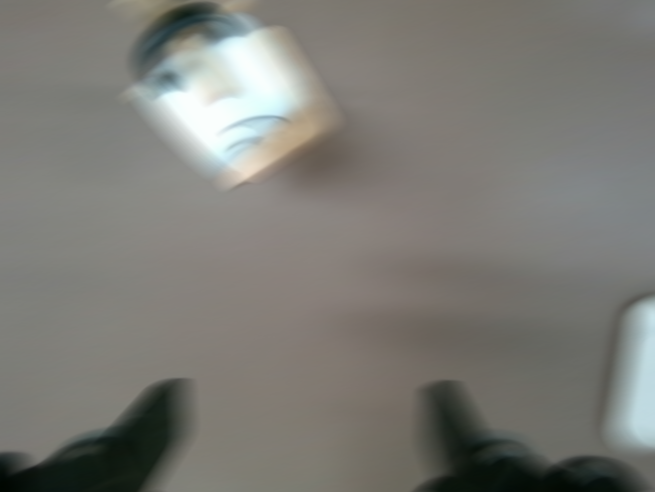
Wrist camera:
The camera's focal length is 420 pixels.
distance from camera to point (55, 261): 62 centimetres
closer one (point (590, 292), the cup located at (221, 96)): The cup located at (221, 96)
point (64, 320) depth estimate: 63 centimetres
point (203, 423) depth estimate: 63 centimetres
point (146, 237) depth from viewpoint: 61 centimetres
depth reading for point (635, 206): 57 centimetres
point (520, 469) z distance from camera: 10 centimetres
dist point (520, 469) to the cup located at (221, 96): 24 centimetres
